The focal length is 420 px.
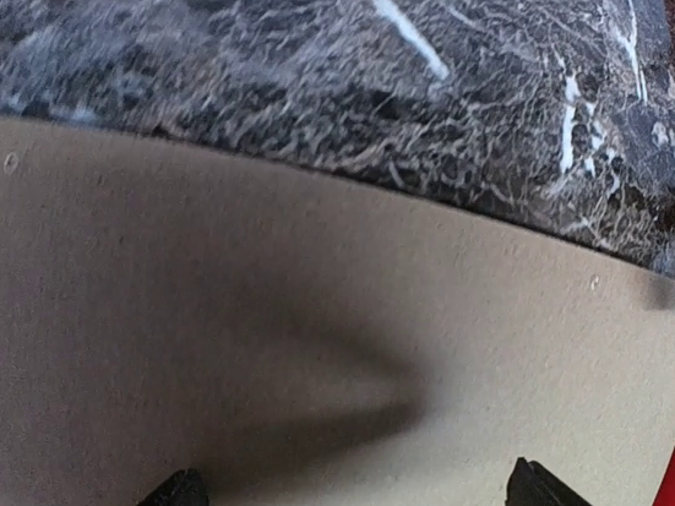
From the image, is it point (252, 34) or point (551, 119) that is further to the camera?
point (551, 119)

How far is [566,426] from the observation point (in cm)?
12.9

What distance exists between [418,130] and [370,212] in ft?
0.10

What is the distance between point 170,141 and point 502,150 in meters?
0.10

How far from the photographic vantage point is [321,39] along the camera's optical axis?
103mm

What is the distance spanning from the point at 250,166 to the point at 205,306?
0.03 metres

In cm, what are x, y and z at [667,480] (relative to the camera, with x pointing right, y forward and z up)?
(18.5, 16.0, -12.6)

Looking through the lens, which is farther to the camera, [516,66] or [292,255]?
[516,66]

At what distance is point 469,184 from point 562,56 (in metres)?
0.07

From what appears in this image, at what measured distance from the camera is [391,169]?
110mm

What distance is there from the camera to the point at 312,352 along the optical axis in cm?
10.0

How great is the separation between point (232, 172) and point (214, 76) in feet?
0.09

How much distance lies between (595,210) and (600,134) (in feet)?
0.10

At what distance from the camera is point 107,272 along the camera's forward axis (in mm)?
86

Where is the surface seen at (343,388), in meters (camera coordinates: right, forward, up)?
(0.001, 0.103, -0.034)

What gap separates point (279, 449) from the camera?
3.88 inches

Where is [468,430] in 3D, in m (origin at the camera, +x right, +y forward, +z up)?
(0.040, 0.115, -0.054)

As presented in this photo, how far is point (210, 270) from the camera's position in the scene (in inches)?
3.65

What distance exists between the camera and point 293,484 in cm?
10.0

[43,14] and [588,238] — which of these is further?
[588,238]

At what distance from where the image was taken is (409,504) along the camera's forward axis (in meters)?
0.11
